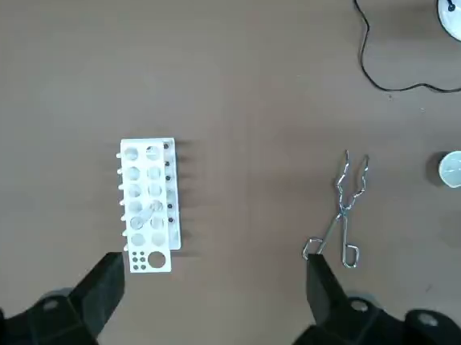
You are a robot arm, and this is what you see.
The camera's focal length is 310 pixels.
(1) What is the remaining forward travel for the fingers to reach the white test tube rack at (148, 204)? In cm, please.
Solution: roughly 34.5 centimeters
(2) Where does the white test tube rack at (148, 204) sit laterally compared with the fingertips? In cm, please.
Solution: 13.7 centimeters to the left
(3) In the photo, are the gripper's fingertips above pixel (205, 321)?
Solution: yes
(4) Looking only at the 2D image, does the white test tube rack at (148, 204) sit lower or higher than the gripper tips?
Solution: higher
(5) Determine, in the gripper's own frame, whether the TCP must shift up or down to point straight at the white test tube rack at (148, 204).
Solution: down
